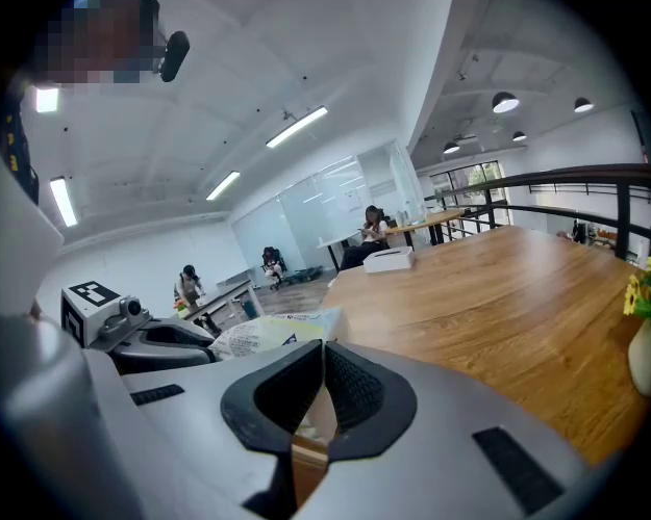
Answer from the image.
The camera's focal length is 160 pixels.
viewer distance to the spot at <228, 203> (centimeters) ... 429
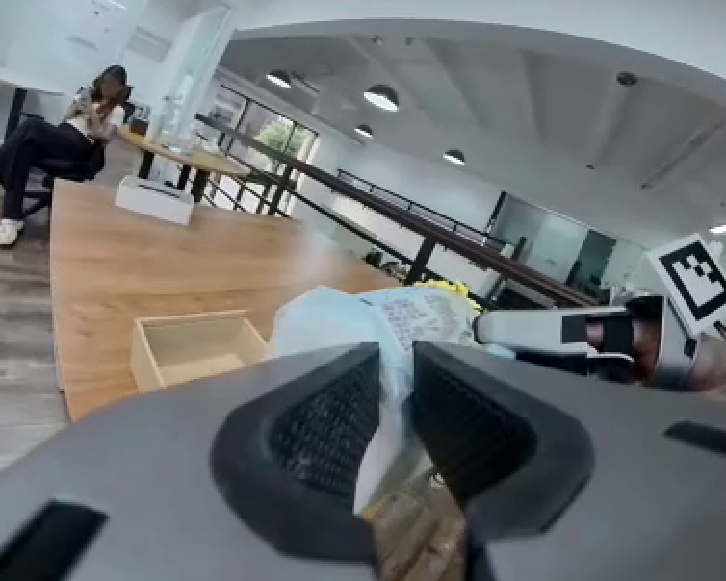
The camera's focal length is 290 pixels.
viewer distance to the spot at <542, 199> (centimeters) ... 526
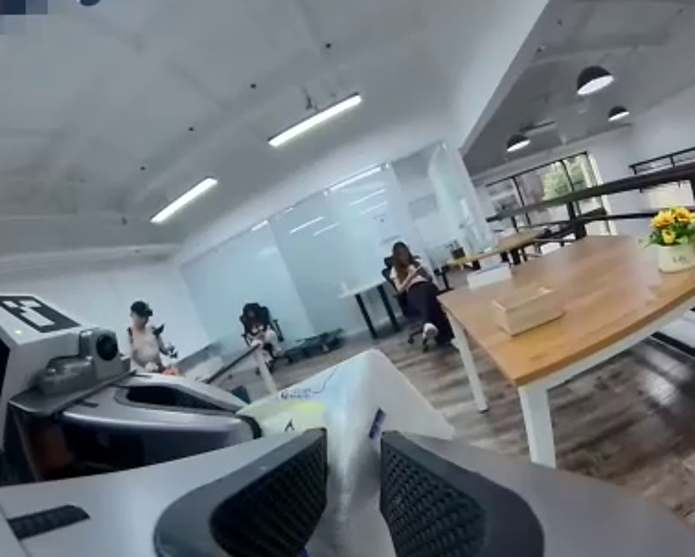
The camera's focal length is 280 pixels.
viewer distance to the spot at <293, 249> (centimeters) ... 439
